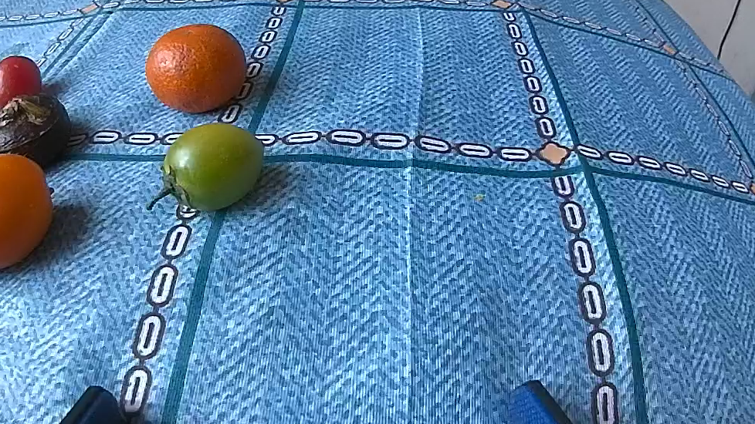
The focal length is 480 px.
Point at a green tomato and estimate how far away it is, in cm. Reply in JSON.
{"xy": [214, 166], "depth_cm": 13.6}
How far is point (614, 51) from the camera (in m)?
0.217
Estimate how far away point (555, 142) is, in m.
0.166
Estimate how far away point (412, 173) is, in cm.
15.8
